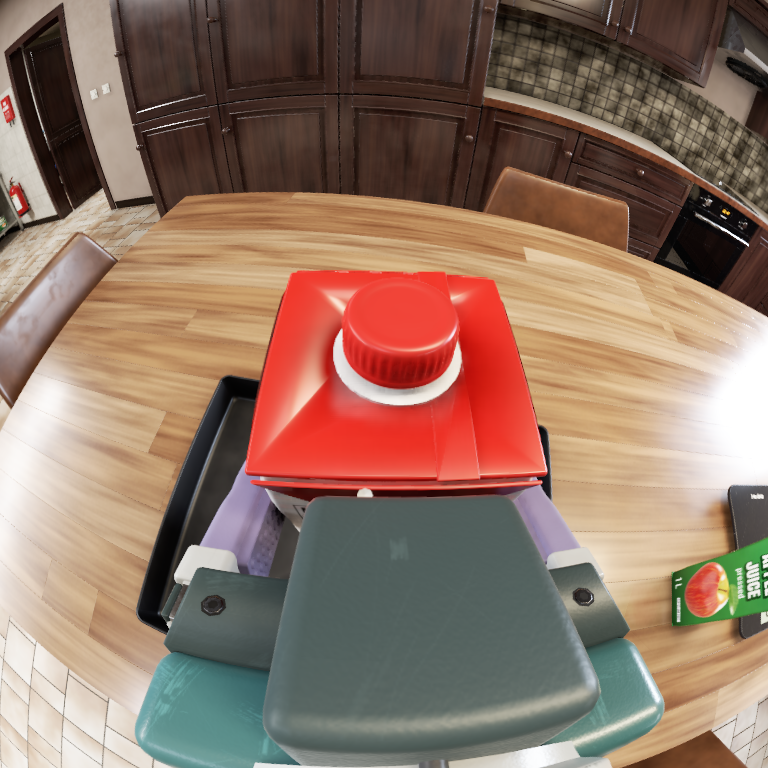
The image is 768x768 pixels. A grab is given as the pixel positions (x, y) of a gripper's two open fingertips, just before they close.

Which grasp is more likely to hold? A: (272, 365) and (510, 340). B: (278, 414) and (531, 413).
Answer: A

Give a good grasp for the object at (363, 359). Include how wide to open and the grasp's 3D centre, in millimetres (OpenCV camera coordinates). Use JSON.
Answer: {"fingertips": [[299, 336], [496, 358]], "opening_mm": 49, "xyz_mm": [3, -9, 84]}

